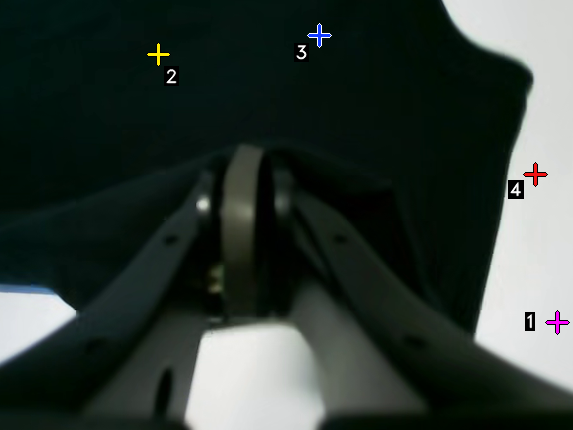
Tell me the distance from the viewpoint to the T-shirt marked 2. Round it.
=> 31 cm
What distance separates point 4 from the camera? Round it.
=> 23 cm
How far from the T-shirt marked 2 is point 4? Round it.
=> 28 cm
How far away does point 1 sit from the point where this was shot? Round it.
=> 21 cm
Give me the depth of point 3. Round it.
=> 30 cm
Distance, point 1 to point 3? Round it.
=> 24 cm
